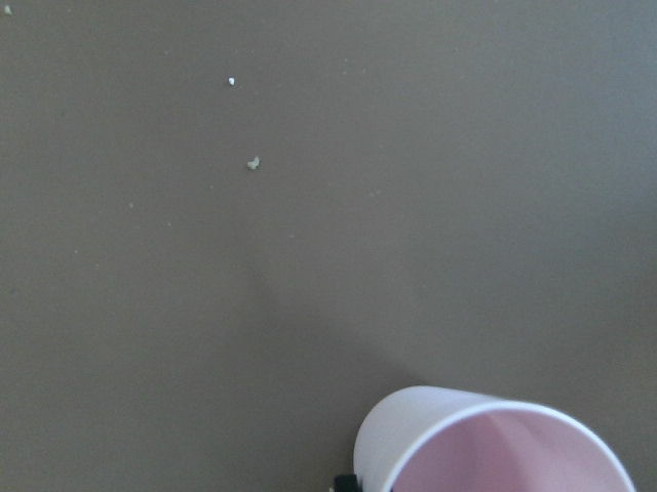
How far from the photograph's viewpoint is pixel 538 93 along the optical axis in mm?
226

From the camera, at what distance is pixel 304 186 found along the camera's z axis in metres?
0.219

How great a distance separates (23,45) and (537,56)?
0.245 meters

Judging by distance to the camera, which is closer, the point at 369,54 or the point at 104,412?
the point at 104,412

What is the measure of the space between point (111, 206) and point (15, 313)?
0.062m

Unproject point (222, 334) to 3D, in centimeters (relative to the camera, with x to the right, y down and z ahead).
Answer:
(-4.7, 3.8, 21.0)

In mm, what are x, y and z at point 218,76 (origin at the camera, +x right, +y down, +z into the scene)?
(-52, -81, 224)

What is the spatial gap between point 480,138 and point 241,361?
0.490ft

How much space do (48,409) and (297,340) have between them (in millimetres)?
111

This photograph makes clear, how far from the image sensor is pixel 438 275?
0.215 metres

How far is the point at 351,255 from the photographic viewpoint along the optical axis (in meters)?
0.216

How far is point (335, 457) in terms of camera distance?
0.672 feet

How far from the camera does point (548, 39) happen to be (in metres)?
0.230

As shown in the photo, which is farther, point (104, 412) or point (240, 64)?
point (240, 64)

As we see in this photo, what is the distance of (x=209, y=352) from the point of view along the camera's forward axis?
20.9cm

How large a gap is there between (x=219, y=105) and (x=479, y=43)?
128mm

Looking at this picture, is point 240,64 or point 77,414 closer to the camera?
point 77,414

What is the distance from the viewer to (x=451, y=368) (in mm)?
210

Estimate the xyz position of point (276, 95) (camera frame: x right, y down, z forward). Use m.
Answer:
(-0.025, -0.072, 0.224)

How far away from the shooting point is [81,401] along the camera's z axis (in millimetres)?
206
